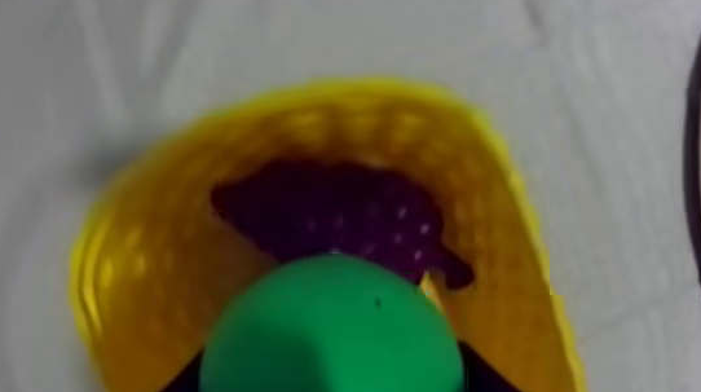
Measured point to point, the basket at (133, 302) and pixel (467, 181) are 16.3 centimetres apart.
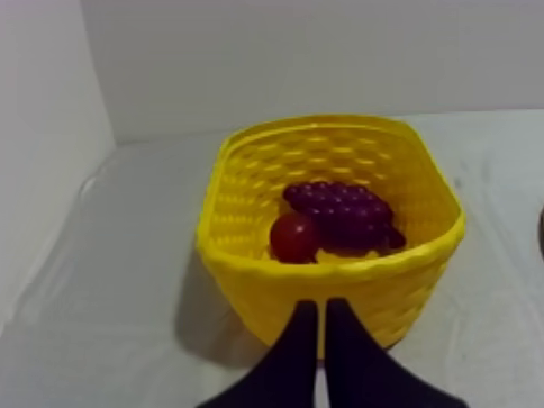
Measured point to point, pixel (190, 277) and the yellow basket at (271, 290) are 18.3 centimetres apart.
